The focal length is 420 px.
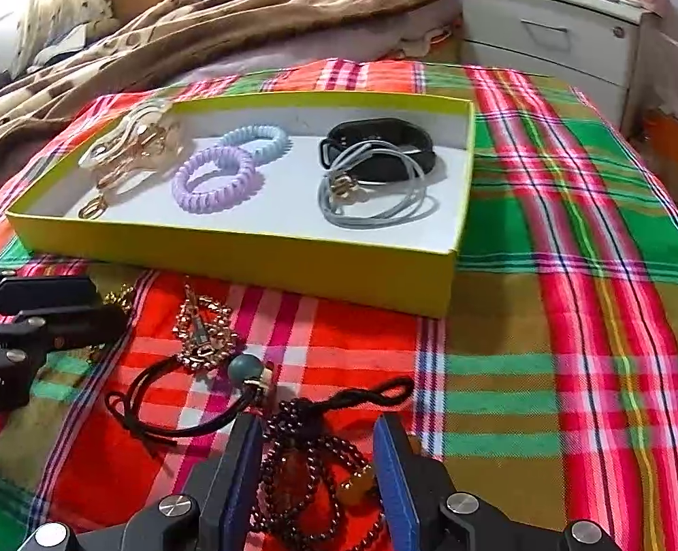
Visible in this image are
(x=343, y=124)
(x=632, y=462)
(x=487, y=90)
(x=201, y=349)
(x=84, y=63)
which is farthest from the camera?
(x=84, y=63)

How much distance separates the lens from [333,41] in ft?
2.153

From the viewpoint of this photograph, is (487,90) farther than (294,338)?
Yes

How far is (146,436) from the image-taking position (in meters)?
0.133

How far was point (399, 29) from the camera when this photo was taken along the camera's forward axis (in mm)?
742

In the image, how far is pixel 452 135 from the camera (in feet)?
0.817

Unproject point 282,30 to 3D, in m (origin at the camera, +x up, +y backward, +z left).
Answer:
(0.409, -0.608, 0.087)

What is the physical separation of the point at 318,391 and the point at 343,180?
115 mm

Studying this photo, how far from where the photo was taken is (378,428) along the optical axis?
11.0cm

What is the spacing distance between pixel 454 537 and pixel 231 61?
67.9 centimetres

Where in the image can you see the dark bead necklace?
(318,504)

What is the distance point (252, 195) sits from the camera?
0.231 meters

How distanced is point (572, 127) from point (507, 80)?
0.109 metres

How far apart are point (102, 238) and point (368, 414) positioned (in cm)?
15.6

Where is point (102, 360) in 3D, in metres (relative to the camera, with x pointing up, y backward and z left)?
(-0.036, -0.161, 0.104)

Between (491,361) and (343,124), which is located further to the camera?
(343,124)

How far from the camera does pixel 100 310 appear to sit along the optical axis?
16.0cm

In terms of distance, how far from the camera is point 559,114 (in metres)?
0.293
